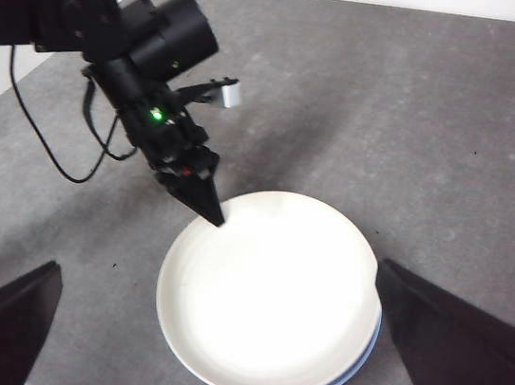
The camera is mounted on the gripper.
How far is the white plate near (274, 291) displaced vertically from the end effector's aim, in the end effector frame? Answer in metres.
In the tool frame, the up-or-down offset from the tool line to the white plate near (274, 291) is 0.197 meters down.
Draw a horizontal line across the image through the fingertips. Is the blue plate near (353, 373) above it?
No.
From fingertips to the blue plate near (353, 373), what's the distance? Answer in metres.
The gap between the jaw tips and the blue plate near (353, 373) is about 0.296 meters.
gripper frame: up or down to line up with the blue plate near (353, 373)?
For pointing at the blue plate near (353, 373), the required vertical shift in the end effector's frame is down.
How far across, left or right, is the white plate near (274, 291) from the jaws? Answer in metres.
For the fingers to line up with the white plate near (274, 291), the hand should shift 0.055 meters to the right.
